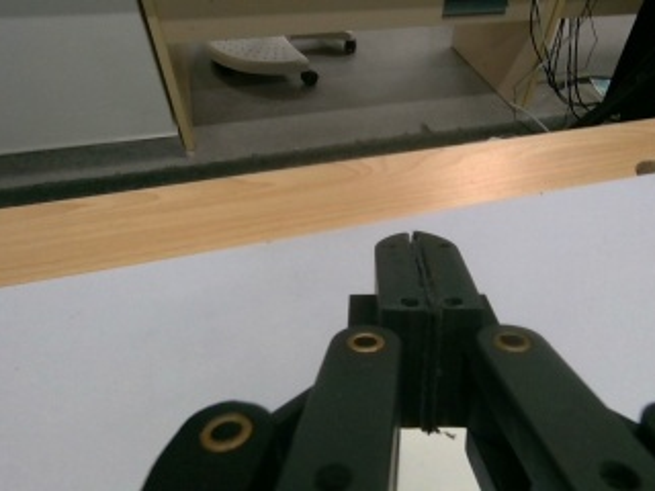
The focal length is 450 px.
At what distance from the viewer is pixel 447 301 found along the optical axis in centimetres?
7.9

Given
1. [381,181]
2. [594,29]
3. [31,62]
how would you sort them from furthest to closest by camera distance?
[594,29] → [31,62] → [381,181]

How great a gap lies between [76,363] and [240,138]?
130.8 centimetres

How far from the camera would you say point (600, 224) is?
0.295 m

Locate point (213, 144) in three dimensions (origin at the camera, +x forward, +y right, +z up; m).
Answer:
(1.441, -0.355, 0.321)

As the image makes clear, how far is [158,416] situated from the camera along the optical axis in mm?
212

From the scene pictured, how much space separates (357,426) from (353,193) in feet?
0.992

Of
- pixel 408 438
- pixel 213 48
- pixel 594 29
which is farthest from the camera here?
pixel 213 48

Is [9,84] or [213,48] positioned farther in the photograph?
[213,48]

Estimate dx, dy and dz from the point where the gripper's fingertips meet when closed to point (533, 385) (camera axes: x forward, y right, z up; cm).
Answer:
(-5.2, 0.9, -1.2)

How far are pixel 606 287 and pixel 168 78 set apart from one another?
1239 millimetres

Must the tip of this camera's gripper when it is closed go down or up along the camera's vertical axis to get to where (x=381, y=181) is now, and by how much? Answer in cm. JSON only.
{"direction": "up", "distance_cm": 6.0}

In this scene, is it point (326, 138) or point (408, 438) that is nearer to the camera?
point (408, 438)

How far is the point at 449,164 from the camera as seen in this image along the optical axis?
1.229 ft

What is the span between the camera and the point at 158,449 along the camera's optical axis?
202 mm

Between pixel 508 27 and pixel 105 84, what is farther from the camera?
pixel 508 27

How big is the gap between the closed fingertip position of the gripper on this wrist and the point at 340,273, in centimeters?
15.7

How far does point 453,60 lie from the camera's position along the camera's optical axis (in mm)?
1866

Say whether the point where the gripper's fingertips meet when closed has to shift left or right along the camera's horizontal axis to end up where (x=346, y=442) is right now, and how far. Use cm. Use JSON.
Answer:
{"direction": "left", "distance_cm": 1.7}

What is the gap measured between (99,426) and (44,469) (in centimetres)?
2.4

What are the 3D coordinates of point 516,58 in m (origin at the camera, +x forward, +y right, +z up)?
(1.517, 0.672, 0.666)

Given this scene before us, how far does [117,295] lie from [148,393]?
0.067 metres

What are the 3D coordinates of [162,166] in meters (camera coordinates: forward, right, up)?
(1.362, -0.484, 0.234)

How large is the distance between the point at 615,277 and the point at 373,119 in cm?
136.3

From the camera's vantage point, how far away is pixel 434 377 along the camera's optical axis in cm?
7.8

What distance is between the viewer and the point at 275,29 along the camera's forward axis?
123.4 centimetres

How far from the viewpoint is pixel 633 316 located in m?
0.243
